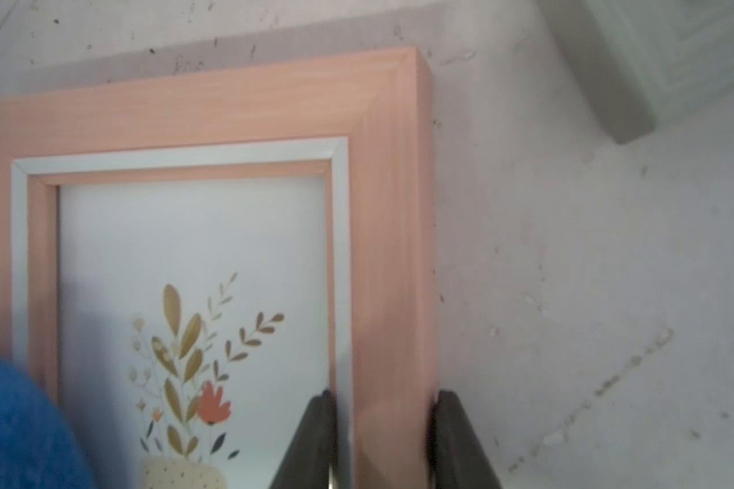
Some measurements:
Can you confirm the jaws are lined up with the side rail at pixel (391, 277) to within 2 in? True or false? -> True.
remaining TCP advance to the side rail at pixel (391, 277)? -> Approx. 1.7 cm.
